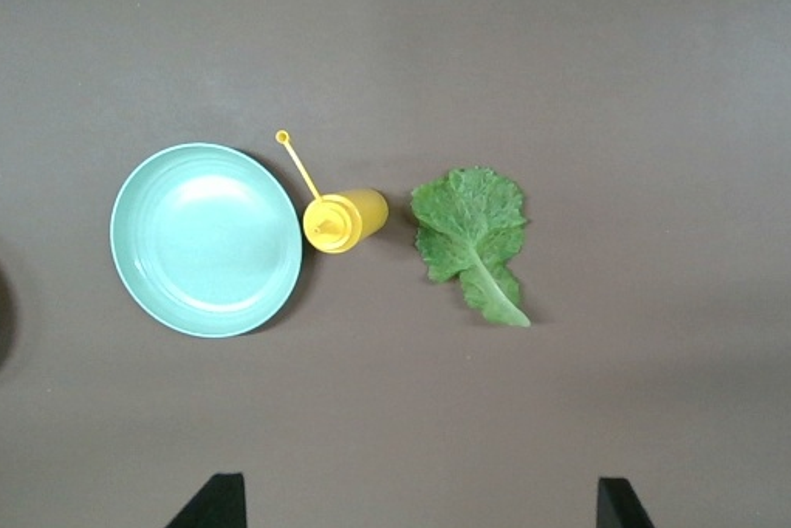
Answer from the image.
the leaf at (471,220) side-to-side offset from the gripper axis: right: 2.0 centimeters
TCP advance needed to reach the leaf at (471,220): 44.3 centimeters
